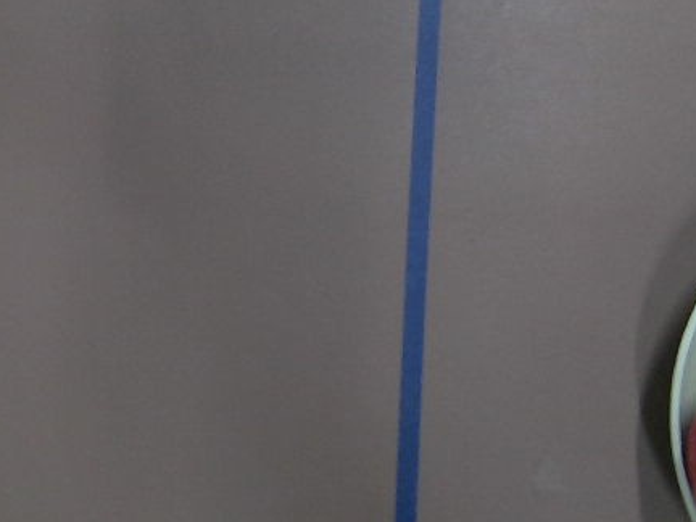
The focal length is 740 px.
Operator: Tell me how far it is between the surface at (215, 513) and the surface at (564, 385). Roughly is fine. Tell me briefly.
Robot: Roughly 7 inches.
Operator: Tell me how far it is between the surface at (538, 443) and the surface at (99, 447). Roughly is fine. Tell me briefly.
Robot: Roughly 8 inches.
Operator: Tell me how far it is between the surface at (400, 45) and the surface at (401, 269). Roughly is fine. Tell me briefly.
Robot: Roughly 4 inches.
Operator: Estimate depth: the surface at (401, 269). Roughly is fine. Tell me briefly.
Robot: About 14 inches.
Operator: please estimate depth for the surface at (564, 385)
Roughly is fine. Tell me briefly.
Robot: Estimated at 13 inches.
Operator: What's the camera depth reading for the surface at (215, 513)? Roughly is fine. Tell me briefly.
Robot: Close to 14 inches.
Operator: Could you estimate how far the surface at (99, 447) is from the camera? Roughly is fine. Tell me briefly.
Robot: Roughly 14 inches from the viewpoint.
